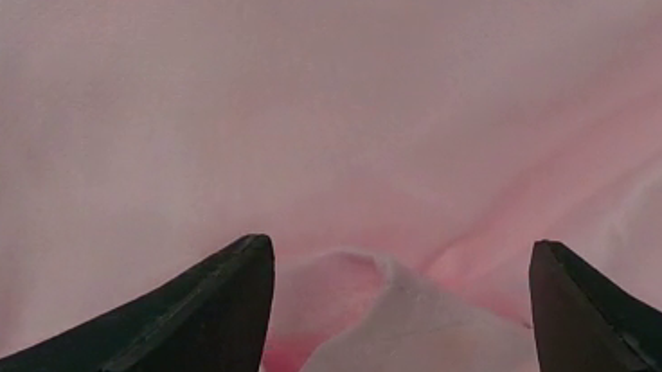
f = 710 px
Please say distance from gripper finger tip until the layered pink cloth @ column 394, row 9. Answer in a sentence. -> From the end effector fingertips to the layered pink cloth @ column 394, row 9 it is 0.092 m.
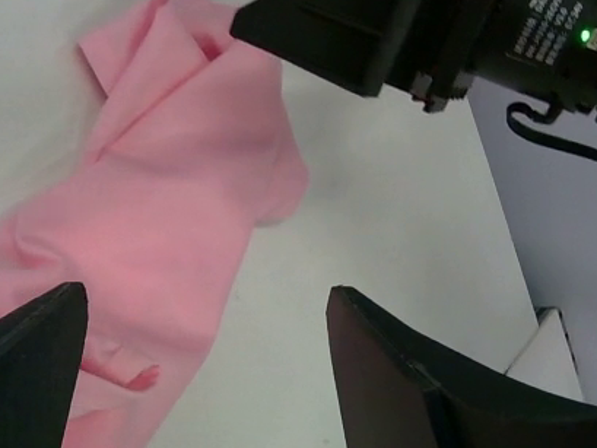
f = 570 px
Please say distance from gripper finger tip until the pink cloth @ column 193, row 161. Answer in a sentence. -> From the end effector fingertips to the pink cloth @ column 193, row 161 it is 0.186 m.
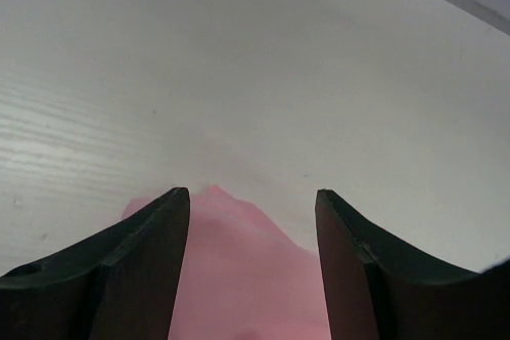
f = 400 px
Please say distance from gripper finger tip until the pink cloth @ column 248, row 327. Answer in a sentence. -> From the end effector fingertips to the pink cloth @ column 248, row 327 it is 0.109 m.
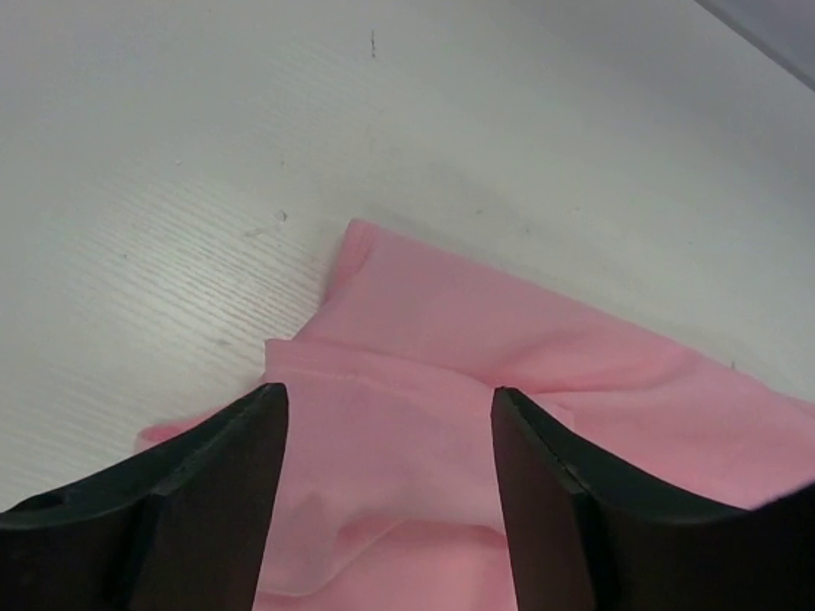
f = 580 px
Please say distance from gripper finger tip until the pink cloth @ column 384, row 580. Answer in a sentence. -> From the end effector fingertips to the pink cloth @ column 384, row 580 it is 0.143 m.
